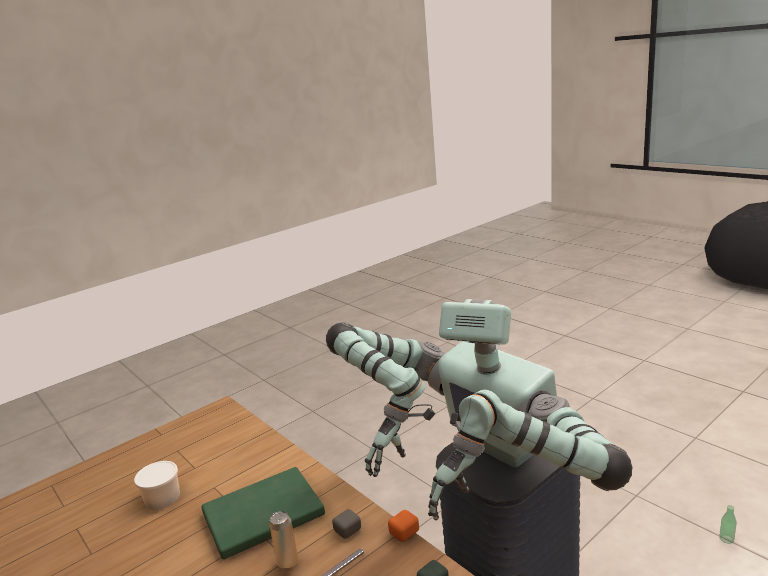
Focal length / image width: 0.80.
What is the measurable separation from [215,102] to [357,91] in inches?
80.59

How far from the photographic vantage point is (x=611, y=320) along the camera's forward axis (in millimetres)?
4620

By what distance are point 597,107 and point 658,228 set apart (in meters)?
1.469

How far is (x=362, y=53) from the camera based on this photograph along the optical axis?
8.149 m

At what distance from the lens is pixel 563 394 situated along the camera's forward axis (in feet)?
12.314

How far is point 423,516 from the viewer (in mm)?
2906

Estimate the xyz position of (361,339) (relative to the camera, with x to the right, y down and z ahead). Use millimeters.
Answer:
(-61, 140, 1688)

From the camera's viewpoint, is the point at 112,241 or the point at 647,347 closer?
the point at 647,347

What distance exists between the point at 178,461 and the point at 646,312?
3.765m

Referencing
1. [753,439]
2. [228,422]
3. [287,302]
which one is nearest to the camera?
[228,422]

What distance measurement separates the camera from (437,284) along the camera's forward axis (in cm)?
565.2

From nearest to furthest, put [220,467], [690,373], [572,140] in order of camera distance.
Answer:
[220,467] → [690,373] → [572,140]

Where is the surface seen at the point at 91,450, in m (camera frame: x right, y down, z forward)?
(-1.745, 0.969, 3.695)

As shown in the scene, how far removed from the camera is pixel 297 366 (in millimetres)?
4432

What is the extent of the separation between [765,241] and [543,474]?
376.4 cm

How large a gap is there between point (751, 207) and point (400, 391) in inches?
181.98

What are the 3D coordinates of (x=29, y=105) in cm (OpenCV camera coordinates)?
(-333.4, -171.7, 582.7)

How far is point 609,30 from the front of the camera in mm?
6380

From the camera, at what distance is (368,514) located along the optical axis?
173.7 centimetres

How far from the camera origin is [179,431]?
2.230 metres

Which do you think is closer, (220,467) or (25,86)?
(220,467)

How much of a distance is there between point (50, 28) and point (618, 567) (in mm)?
6336

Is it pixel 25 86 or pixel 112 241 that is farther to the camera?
pixel 112 241
